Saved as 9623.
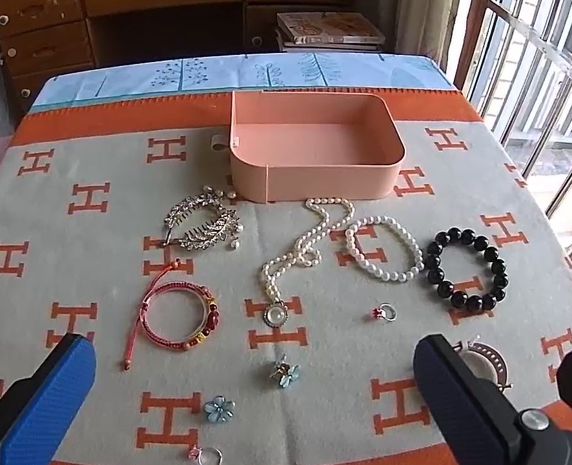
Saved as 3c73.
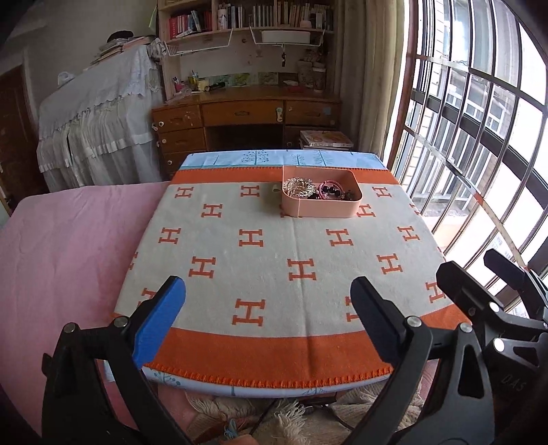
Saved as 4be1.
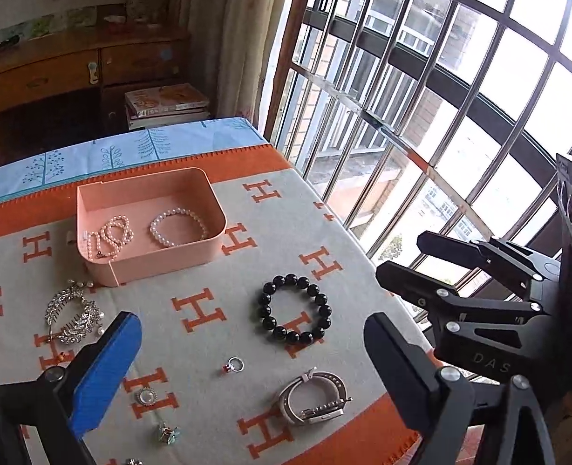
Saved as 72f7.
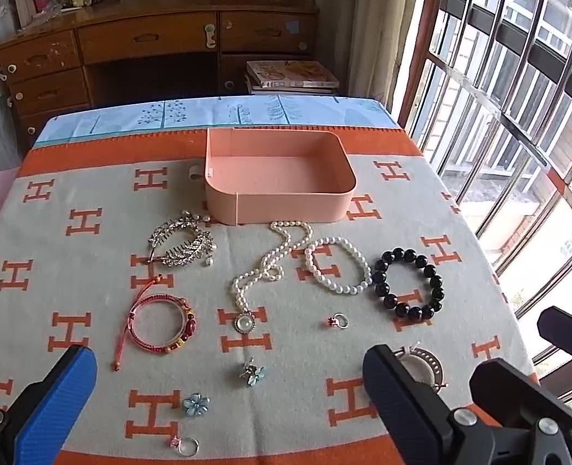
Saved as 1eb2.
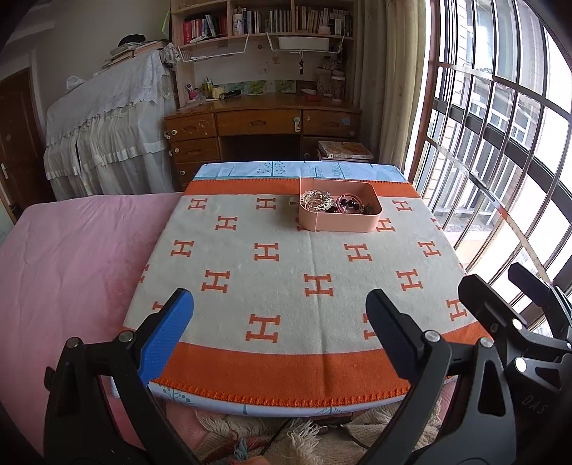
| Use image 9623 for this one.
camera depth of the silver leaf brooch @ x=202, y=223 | 377 mm |
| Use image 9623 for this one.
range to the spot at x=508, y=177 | 445 mm |
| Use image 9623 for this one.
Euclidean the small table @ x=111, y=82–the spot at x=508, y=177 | 579 mm |
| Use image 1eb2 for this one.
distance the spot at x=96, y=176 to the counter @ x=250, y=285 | 1641 mm |
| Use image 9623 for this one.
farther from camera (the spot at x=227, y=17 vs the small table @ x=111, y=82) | the spot at x=227, y=17 |
